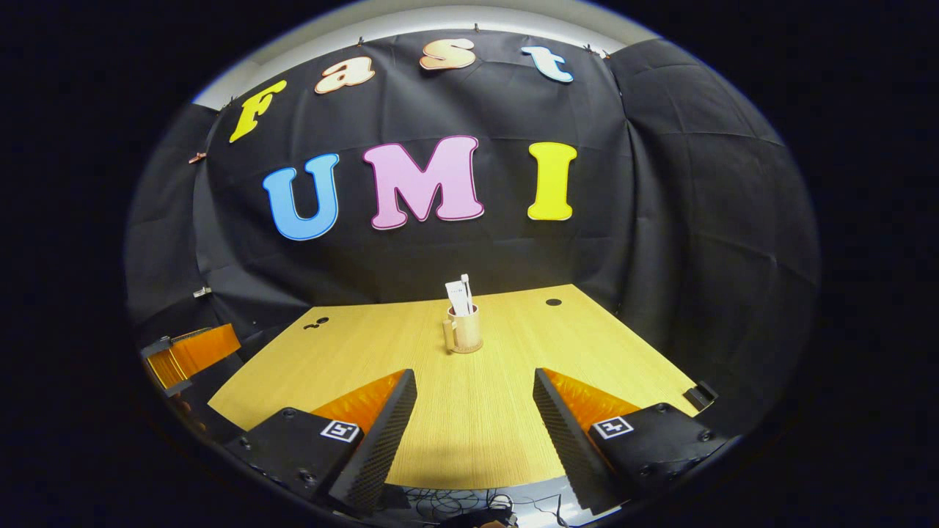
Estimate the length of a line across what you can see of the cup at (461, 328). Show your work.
Physical size ≈ 8.5 cm
Opposite edges: (443, 331), (479, 327)
Size in pixels = √((479 − 443)² + (331 − 327)²) = 36 px
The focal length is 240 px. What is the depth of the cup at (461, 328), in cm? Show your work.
Depth = focal length × physical size ÷ size in pixels = 240 × 8.5 ÷ 36 = 56.7 cm
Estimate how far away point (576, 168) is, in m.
0.692
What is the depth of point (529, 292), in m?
0.870
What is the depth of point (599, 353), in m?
0.460
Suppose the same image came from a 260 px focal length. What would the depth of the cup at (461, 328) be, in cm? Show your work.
Depth = focal length × physical size ÷ size in pixels = 260 × 8.5 ÷ 36 = 61.4 cm
